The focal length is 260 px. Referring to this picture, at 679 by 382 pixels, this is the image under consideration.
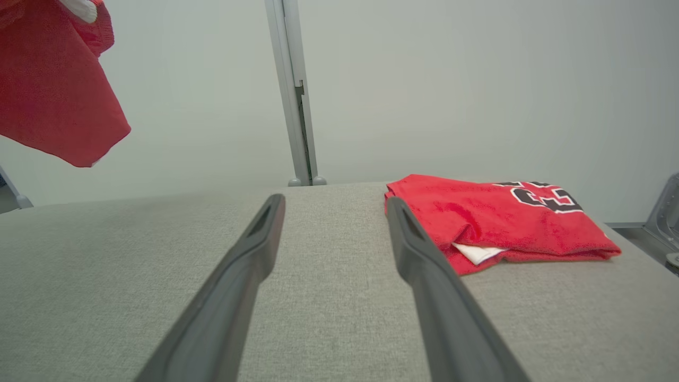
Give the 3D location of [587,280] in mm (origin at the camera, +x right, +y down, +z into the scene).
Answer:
(229, 85, 227)

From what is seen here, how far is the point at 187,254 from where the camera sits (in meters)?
0.292

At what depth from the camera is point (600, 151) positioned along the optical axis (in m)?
0.645

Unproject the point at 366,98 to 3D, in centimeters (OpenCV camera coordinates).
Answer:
(6.8, -21.5, 62.5)

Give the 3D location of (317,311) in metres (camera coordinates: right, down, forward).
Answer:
(-0.017, 0.104, 0.218)

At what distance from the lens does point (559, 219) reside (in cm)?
26.3

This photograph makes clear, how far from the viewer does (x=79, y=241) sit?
0.338 meters

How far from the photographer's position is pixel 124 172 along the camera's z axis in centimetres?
75.8

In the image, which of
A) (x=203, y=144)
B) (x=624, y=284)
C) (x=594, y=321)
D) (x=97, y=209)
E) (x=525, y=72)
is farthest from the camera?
(x=203, y=144)

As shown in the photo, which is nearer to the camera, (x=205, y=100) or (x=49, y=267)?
(x=49, y=267)

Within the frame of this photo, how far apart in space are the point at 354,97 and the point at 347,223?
39.9 centimetres

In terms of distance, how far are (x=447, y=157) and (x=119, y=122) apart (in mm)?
680

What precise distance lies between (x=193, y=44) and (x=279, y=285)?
60.9cm

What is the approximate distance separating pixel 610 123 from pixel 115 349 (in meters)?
0.990

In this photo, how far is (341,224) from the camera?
0.323m

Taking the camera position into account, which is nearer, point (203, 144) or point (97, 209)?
point (97, 209)

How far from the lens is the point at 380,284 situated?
0.783 feet

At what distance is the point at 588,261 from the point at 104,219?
63.3 centimetres

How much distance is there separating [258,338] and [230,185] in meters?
0.624

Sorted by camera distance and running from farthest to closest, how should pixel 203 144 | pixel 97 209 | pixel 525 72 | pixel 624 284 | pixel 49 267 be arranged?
pixel 203 144
pixel 525 72
pixel 97 209
pixel 49 267
pixel 624 284

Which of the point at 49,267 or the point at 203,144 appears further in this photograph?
the point at 203,144

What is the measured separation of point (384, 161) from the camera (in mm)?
700

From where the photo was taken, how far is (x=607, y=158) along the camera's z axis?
65.3cm
